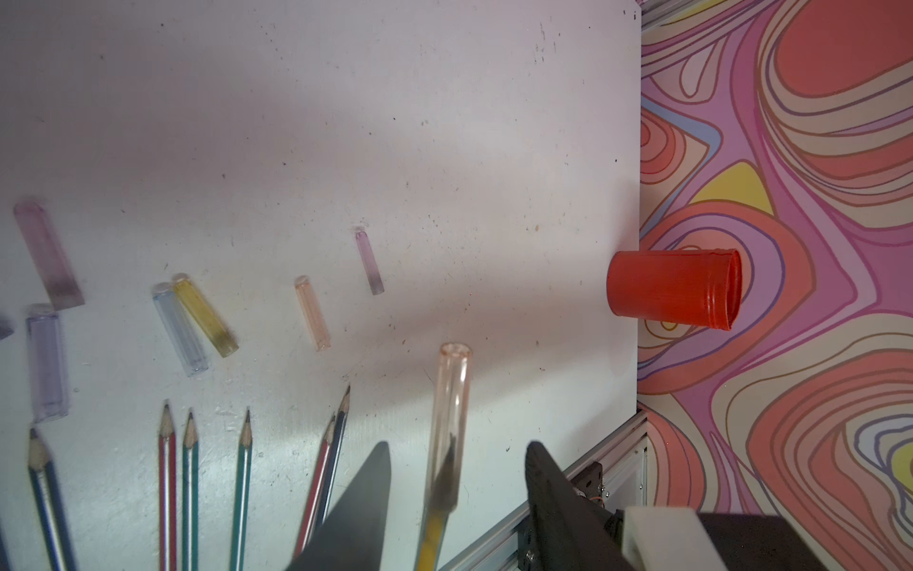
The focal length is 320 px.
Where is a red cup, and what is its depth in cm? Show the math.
Pixel: (680, 286)
Edge pixels: (674, 250), (674, 322)
Size in the image = 322 - 250 = 72 px
True size: about 9.8 cm
Depth = focal length * true size / size in the image = 320 * 9.8 / 72 = 43.6 cm
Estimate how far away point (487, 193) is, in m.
0.34
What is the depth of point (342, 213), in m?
0.24
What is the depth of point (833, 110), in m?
0.45
